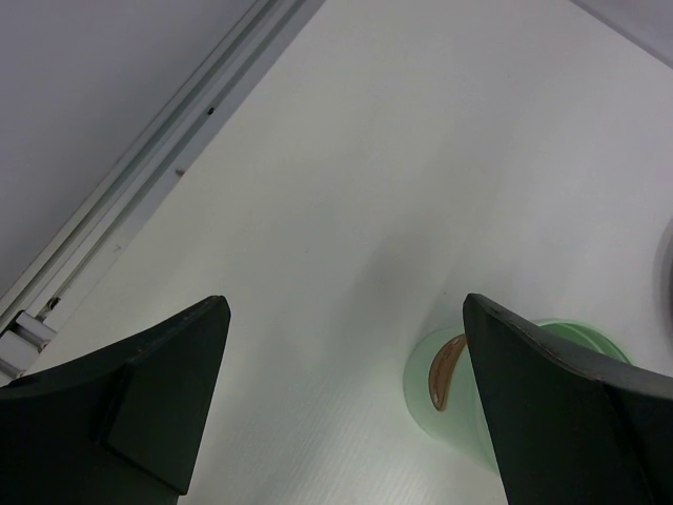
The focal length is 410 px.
<question>i need the depth for the point at x=262, y=460
Use a full sentence.</question>
<answer>The distance between the lens and the point at x=262, y=460 is 34.1 centimetres.</answer>
<question>For this image, determine the depth of the point at x=231, y=301. Use a full sentence.</question>
<answer>From the lens, the point at x=231, y=301 is about 36.5 centimetres away.</answer>
<question>Checking: how far is the point at x=109, y=317 from my camera right now? Use a full sentence.</question>
<answer>Judging by eye, the point at x=109, y=317 is 34.7 centimetres from the camera.</answer>
<question>Compare the depth of the point at x=366, y=241 and the point at x=645, y=153; which is closer to the camera? Use a full sentence.</question>
<answer>Looking at the point at x=366, y=241 and the point at x=645, y=153, the camera sits closer to the point at x=366, y=241.</answer>
<question>I'd like the distance from the camera to the point at x=187, y=241. Use a full sentence.</question>
<answer>The distance between the lens and the point at x=187, y=241 is 37.0 centimetres.</answer>
<question>From where this photo was taken, how far away is the point at x=166, y=446? Use a full sentence.</question>
<answer>Judging by eye, the point at x=166, y=446 is 10.0 centimetres from the camera.</answer>
